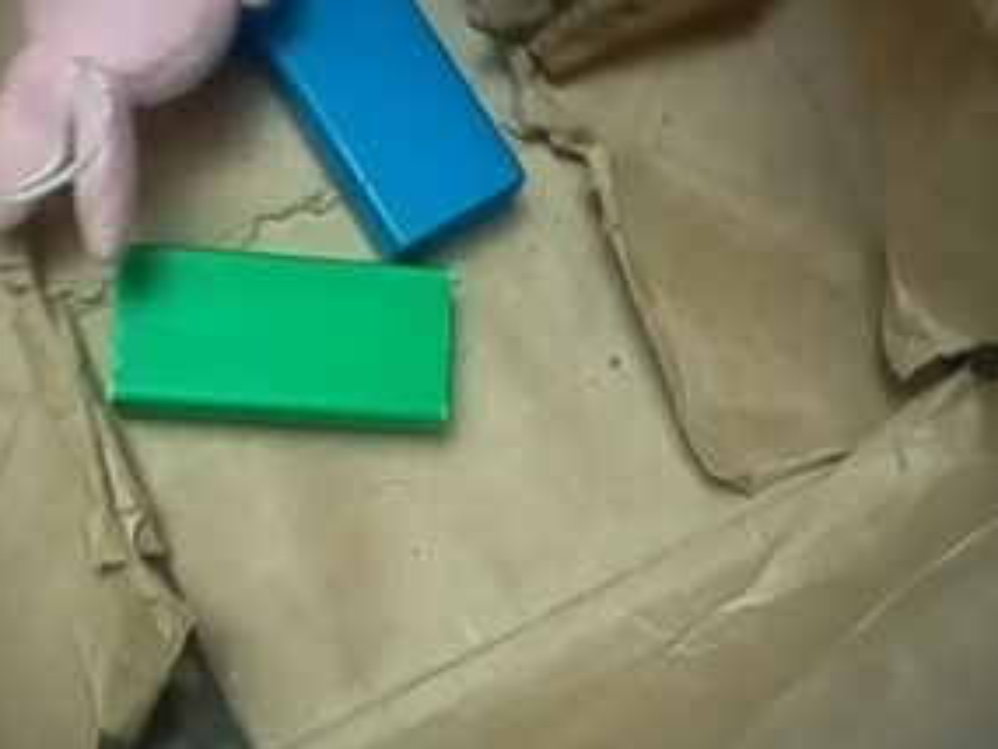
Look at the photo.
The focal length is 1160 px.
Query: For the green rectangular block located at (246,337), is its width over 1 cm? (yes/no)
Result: yes
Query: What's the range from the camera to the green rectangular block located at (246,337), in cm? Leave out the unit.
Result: 20.8
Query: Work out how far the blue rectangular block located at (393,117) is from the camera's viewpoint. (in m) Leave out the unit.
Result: 0.213
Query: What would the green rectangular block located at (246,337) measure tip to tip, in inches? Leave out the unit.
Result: 2.4
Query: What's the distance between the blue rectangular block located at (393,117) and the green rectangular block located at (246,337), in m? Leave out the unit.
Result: 0.050
